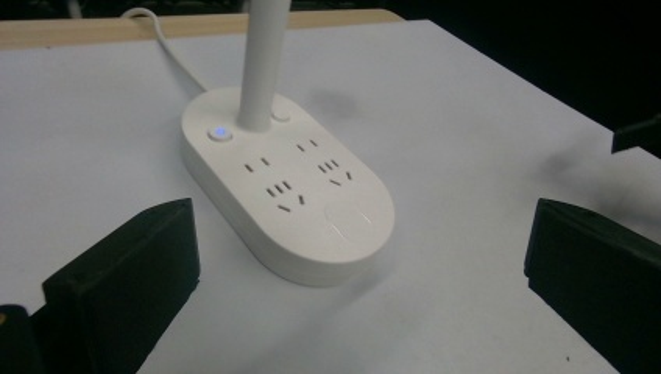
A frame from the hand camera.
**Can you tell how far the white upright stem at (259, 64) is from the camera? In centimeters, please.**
20.6 cm

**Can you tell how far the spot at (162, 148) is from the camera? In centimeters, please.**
25.0 cm

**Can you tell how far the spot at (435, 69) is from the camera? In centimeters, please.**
47.8 cm

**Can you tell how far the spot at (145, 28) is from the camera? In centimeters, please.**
38.5 cm

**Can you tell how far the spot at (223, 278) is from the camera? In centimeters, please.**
19.7 cm

